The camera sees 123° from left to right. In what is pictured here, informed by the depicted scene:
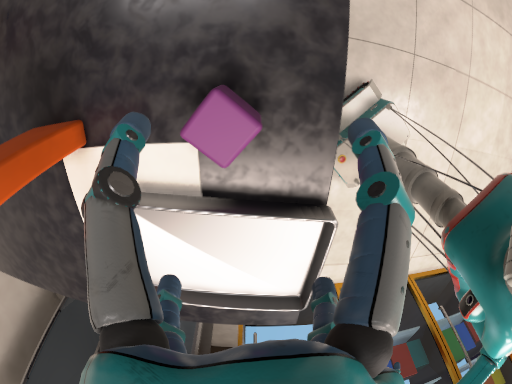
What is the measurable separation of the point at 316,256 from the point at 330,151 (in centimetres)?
22.3

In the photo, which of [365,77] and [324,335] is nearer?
[324,335]

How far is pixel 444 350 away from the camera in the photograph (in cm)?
119.2

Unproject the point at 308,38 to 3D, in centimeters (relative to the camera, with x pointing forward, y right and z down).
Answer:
(29.5, 7.7, -22.5)

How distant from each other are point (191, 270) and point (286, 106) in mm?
397

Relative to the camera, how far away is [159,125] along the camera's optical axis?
1.172 feet

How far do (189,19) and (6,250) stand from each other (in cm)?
101.6

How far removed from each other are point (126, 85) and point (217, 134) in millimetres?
194

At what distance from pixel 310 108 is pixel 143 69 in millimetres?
270

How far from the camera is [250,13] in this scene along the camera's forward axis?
0.276 meters

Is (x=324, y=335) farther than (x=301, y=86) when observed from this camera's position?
No

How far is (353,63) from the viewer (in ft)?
3.660

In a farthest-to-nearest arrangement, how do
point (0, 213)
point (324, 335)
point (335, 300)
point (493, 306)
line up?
point (0, 213) → point (493, 306) → point (335, 300) → point (324, 335)

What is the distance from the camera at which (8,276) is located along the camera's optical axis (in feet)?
4.900

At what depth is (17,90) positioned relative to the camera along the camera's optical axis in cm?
29.3

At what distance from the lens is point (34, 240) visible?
0.495 meters

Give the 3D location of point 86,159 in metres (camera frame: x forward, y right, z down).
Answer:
(0.376, -0.325, -0.062)

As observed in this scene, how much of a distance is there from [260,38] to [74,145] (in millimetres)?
350

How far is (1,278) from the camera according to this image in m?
1.382

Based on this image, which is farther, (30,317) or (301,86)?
(30,317)

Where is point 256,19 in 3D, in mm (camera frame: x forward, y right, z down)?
(281, 1, -247)

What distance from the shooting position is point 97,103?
0.331m

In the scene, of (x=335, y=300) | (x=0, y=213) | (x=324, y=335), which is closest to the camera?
(x=324, y=335)
